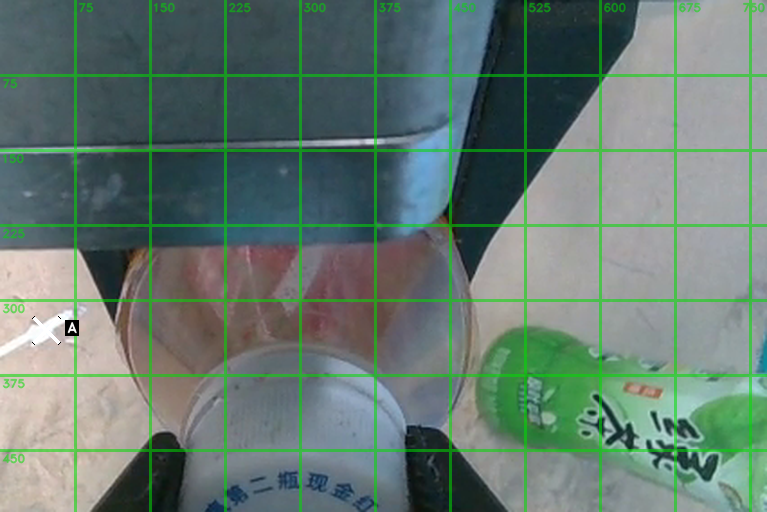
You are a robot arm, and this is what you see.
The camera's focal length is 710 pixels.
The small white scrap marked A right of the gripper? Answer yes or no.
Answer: no
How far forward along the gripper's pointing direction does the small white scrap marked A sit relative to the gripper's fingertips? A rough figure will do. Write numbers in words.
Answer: sixteen centimetres
